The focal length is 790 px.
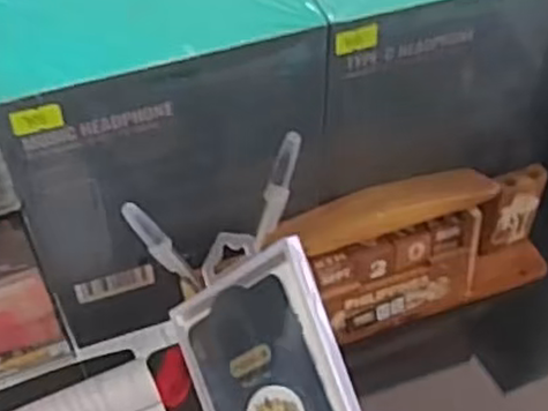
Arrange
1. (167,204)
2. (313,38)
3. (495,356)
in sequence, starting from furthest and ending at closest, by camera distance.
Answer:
(495,356), (167,204), (313,38)

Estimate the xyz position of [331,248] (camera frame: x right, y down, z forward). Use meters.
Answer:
(0.033, 0.025, 0.450)

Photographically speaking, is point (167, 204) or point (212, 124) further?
point (167, 204)

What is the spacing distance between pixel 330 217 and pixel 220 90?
0.111 m

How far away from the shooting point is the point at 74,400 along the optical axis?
44.1 centimetres

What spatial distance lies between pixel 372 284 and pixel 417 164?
77 millimetres

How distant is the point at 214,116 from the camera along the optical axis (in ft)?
1.303

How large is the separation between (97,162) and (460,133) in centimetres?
21.7

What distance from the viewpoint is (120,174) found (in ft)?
1.332

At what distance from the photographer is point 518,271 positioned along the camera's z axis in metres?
0.518

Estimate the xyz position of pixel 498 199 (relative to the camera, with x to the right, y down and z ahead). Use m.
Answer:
(0.140, -0.004, 0.489)

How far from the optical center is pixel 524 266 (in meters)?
0.521

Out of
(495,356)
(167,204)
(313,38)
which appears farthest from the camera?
(495,356)

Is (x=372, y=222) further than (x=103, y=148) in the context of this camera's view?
Yes

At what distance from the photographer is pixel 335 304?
1.519 feet

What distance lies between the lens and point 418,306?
1.614 ft

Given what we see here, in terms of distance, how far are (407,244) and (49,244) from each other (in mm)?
207

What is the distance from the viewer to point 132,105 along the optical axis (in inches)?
14.70

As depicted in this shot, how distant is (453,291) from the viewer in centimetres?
49.6

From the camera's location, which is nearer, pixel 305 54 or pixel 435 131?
pixel 305 54

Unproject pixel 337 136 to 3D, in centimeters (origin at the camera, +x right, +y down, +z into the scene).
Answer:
(3.5, -3.8, 43.7)

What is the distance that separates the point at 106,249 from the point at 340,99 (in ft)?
0.502

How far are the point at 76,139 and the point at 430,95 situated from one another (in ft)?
0.634
